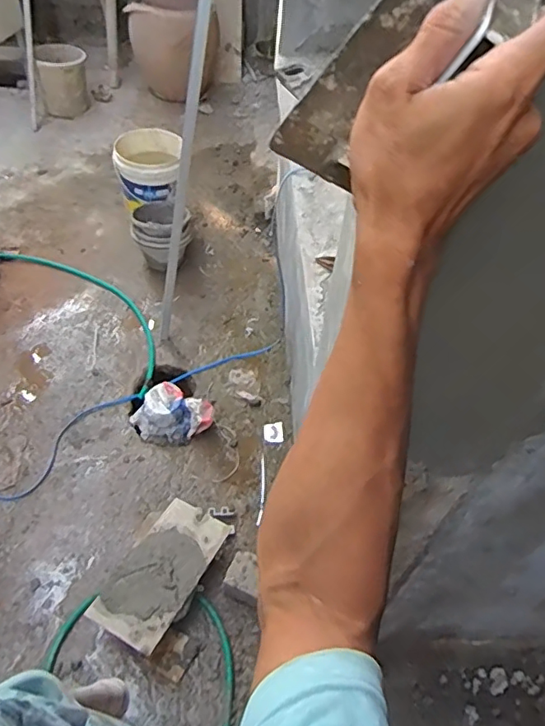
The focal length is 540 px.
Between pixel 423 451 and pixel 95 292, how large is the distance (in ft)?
6.41

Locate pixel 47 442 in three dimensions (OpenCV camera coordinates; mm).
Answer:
(-745, 263, 1794)

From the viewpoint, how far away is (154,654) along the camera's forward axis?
138.4 cm

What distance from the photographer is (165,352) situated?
213.4cm

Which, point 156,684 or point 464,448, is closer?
point 464,448

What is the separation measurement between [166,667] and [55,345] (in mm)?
1249

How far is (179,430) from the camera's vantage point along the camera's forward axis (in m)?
1.84

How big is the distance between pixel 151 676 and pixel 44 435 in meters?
0.84

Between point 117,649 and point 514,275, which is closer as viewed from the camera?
point 514,275

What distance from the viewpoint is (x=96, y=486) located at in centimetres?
171.0

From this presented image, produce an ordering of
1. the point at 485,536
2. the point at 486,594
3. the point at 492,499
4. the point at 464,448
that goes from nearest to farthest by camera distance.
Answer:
1. the point at 464,448
2. the point at 492,499
3. the point at 485,536
4. the point at 486,594

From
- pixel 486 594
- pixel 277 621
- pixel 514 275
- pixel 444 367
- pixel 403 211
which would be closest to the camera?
pixel 403 211

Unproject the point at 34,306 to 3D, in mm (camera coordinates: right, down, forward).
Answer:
(-984, -233, 2238)

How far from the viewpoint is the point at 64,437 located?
181.3cm

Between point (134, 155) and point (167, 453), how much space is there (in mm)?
1478

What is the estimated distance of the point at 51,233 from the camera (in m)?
2.56

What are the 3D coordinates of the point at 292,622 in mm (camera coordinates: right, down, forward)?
(12, 153, 320)

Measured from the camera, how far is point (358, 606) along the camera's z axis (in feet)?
1.02

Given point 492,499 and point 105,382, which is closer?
point 492,499

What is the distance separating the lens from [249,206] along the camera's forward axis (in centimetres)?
279.9

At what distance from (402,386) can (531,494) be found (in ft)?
1.81

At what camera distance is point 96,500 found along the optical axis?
66.14 inches

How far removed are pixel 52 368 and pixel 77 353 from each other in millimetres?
113
